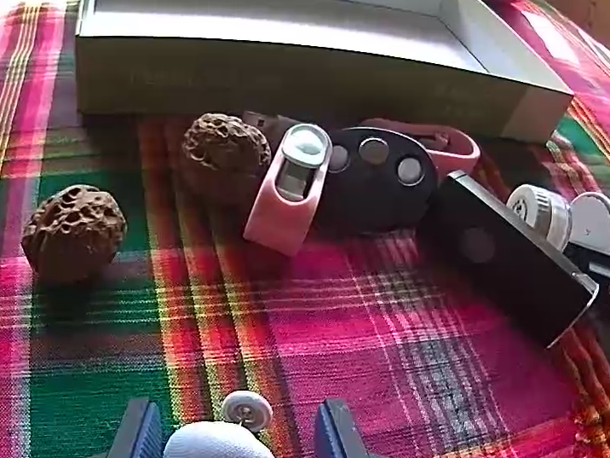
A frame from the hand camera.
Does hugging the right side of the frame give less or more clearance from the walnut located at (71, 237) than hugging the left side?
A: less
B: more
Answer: B
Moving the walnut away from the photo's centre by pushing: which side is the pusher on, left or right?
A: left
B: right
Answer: B
